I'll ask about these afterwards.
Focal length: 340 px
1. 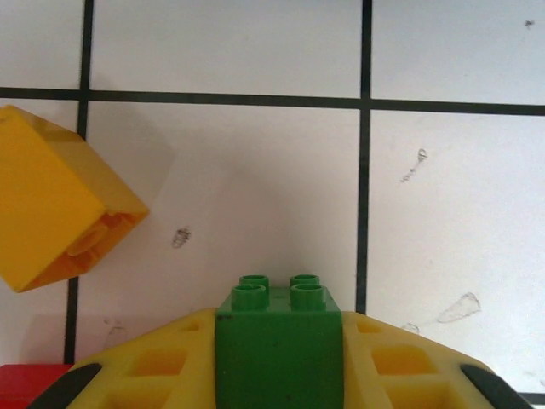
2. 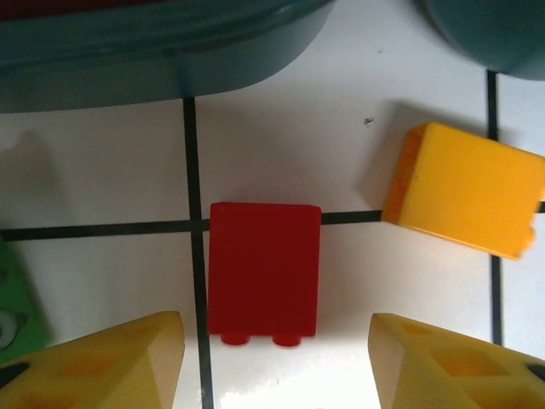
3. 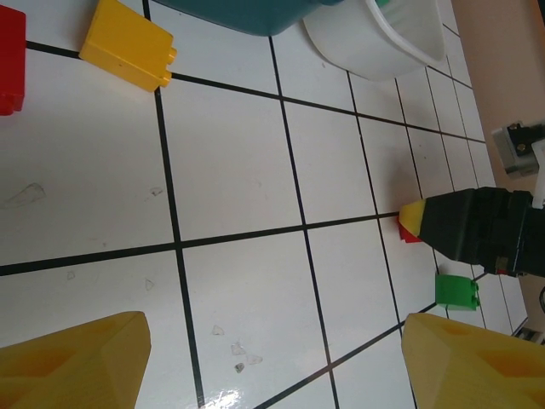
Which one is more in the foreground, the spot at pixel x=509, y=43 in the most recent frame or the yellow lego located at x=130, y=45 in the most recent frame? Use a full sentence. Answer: Of the spot at pixel x=509, y=43 in the most recent frame and the yellow lego located at x=130, y=45 in the most recent frame, the camera is closer to the yellow lego located at x=130, y=45 in the most recent frame.
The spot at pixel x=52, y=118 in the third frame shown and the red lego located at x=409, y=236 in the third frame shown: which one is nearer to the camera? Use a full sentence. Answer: Of the spot at pixel x=52, y=118 in the third frame shown and the red lego located at x=409, y=236 in the third frame shown, the camera is closer to the spot at pixel x=52, y=118 in the third frame shown.
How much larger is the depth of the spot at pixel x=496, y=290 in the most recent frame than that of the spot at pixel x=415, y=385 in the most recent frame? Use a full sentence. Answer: The range offset of the spot at pixel x=496, y=290 in the most recent frame beyond the spot at pixel x=415, y=385 in the most recent frame is 0.394 m.
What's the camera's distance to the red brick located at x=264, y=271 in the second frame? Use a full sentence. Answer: Measured from the camera, the red brick located at x=264, y=271 in the second frame is 0.096 m away.
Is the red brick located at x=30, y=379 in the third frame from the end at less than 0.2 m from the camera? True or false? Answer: true
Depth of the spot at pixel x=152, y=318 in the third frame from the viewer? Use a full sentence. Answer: The spot at pixel x=152, y=318 in the third frame sits 0.165 m from the camera.
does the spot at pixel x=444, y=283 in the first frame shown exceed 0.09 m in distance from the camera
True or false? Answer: true
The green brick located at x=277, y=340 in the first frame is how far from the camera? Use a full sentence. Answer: The green brick located at x=277, y=340 in the first frame lies at roughly 0.077 m from the camera.
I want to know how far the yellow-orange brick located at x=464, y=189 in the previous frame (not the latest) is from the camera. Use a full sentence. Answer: The yellow-orange brick located at x=464, y=189 in the previous frame (not the latest) sits 0.096 m from the camera.
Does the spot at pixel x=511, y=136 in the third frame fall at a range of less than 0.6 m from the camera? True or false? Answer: true
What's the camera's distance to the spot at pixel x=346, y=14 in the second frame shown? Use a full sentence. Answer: Looking through the camera, the spot at pixel x=346, y=14 in the second frame shown is about 0.108 m away.
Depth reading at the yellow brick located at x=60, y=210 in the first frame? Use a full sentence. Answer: Seen from the camera, the yellow brick located at x=60, y=210 in the first frame lies at a depth of 0.085 m.
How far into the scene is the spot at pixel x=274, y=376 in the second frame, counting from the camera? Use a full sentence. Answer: The spot at pixel x=274, y=376 in the second frame is at a depth of 0.113 m.
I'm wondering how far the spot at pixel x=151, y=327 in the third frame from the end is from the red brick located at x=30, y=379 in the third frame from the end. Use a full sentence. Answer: In the real scene, the red brick located at x=30, y=379 in the third frame from the end and the spot at pixel x=151, y=327 in the third frame from the end are separated by 0.039 m, point to point.
